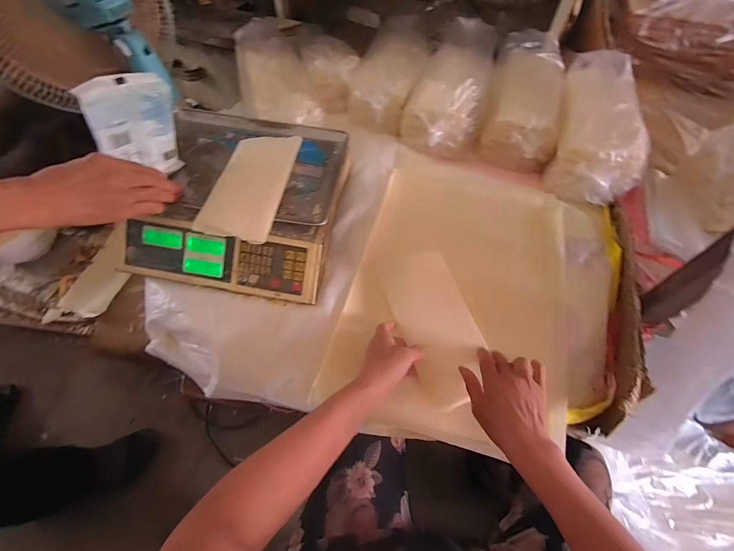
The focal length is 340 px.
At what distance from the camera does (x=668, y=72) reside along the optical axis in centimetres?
89.9

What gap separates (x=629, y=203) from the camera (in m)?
0.642

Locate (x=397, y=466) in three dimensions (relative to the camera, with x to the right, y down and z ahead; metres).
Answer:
(0.049, 0.307, 0.543)

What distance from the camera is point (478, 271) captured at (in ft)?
1.981

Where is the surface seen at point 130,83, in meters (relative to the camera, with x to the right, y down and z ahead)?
(-0.308, -0.250, 0.440)

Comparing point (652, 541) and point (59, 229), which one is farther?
point (59, 229)

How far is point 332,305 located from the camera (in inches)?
21.43

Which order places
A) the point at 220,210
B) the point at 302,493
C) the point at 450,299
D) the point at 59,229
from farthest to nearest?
the point at 59,229, the point at 450,299, the point at 220,210, the point at 302,493

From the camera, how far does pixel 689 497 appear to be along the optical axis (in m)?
0.643

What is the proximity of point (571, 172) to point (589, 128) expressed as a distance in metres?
0.074

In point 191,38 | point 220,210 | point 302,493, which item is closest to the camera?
point 302,493

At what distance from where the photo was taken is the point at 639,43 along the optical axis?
2.860ft

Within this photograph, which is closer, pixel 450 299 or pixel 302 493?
pixel 302 493

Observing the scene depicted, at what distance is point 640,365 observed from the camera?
0.444 metres

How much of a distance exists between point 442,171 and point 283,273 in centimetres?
40.4

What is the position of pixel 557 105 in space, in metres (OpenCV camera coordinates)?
(0.367, -0.328, 0.650)

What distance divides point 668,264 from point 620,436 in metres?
0.300

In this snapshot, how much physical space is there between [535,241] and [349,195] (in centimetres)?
35.2

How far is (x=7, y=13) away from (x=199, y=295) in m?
0.617

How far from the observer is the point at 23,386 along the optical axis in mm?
954

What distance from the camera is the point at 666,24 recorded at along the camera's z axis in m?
0.828

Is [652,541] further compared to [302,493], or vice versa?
[652,541]

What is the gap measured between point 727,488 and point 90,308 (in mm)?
1230
